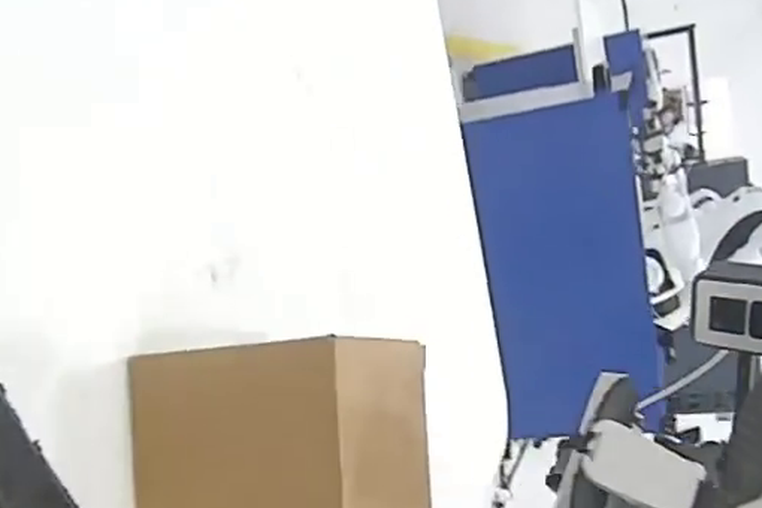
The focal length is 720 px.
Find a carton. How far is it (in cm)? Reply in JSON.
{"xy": [278, 465], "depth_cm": 22.6}
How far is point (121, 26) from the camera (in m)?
0.255
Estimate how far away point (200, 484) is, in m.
0.234
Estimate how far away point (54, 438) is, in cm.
21.2
